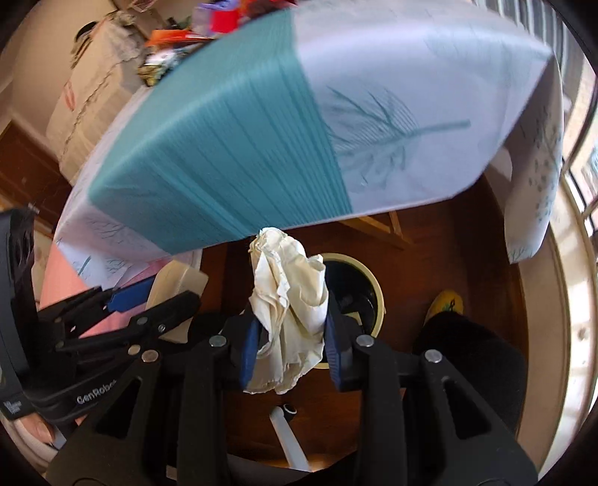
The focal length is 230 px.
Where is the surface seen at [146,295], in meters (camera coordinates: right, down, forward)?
(-0.117, 0.048, 0.152)

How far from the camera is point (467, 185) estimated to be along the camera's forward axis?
160 millimetres

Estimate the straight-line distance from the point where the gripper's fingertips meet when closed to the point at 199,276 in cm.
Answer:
7.4

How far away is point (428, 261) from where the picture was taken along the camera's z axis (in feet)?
2.01

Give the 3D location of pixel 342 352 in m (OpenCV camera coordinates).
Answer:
(0.016, 0.039, 0.067)

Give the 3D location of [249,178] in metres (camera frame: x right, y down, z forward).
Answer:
(-0.031, -0.041, 0.160)

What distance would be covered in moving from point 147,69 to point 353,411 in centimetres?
92.4

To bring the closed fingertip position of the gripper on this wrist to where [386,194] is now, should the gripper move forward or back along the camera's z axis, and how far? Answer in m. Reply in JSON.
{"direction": "forward", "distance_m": 0.047}

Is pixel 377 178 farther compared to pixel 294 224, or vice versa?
pixel 294 224

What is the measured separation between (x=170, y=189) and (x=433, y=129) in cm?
19.8

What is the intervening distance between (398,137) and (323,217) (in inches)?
3.99

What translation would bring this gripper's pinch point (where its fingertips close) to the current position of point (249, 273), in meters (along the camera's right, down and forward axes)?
(-0.166, 0.108, 0.722)

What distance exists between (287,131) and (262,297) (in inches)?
3.68

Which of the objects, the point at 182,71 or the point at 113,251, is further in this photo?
the point at 113,251

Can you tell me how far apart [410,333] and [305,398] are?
378 mm

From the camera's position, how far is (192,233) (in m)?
0.23

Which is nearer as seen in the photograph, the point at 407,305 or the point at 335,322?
the point at 335,322

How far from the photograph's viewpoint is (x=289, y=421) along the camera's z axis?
0.53 m

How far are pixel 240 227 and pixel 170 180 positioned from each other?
84 millimetres

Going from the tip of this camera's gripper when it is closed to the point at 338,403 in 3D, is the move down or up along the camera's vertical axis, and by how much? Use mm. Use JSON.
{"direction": "down", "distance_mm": 469}

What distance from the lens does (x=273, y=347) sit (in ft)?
0.28

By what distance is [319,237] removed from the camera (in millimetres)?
790

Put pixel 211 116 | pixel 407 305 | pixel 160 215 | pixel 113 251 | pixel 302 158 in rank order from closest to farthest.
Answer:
1. pixel 211 116
2. pixel 302 158
3. pixel 160 215
4. pixel 113 251
5. pixel 407 305

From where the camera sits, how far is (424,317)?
1.835ft

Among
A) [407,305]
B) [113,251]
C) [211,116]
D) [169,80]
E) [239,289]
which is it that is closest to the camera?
[211,116]

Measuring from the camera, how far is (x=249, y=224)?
8.43 inches

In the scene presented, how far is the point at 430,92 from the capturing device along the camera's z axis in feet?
0.31
